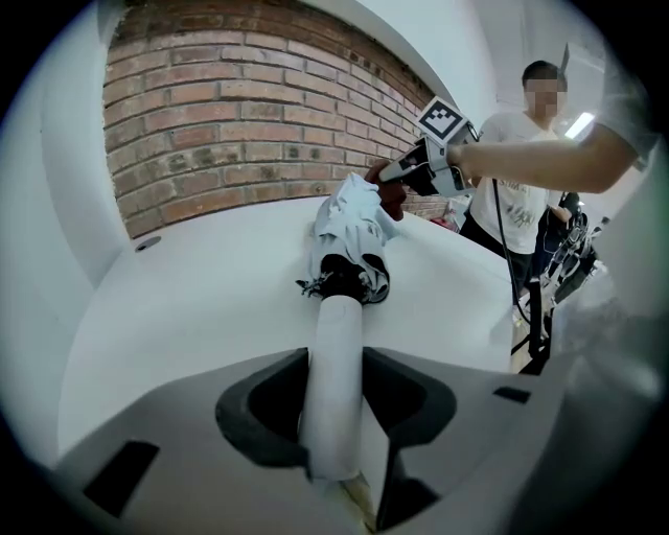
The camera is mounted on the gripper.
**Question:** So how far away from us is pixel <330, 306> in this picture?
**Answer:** 10.9 centimeters

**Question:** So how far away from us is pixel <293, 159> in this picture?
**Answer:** 44.1 centimeters

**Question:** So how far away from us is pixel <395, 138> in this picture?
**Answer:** 64.4 centimeters

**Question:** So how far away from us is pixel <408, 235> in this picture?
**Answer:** 33.6 centimeters

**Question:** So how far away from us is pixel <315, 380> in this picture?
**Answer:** 8.2 centimeters

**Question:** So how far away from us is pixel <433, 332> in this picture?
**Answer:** 14.2 centimeters

